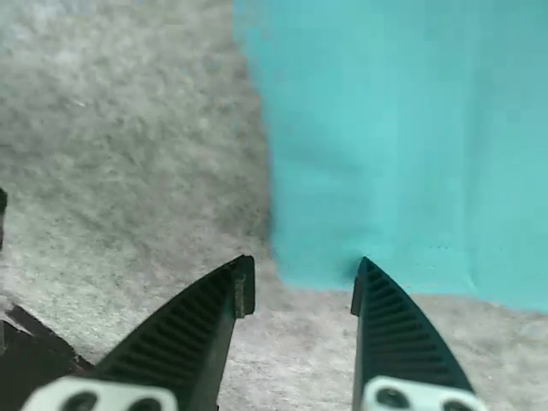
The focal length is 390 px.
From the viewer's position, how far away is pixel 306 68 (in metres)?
0.093

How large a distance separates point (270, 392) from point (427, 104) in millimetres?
188

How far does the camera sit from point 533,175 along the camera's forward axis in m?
0.107

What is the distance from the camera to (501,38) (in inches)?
3.33

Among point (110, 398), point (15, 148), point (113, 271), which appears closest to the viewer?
point (110, 398)

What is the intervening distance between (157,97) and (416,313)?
0.293ft

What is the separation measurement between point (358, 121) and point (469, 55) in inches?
1.13

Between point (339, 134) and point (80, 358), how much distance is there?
7.84 inches

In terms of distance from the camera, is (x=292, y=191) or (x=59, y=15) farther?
(x=292, y=191)

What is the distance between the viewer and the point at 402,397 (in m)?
0.074

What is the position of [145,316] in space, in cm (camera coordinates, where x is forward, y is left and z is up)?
(18.0, 6.3, -5.1)

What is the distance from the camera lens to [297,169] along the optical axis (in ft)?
0.372

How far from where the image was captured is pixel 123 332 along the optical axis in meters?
0.192

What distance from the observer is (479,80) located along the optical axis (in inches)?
3.59

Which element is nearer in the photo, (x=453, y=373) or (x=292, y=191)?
(x=453, y=373)

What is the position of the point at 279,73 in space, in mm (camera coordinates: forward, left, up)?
(95, 1, 33)

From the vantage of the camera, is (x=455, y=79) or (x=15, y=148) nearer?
(x=455, y=79)

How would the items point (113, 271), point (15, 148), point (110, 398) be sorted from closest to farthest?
point (110, 398) < point (15, 148) < point (113, 271)

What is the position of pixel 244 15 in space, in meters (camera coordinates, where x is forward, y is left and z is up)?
(0.087, 0.008, 0.043)

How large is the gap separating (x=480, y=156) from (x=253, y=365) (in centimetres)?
15.3

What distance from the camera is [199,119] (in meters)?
0.106

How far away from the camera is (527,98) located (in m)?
0.093

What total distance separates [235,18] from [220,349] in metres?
0.081
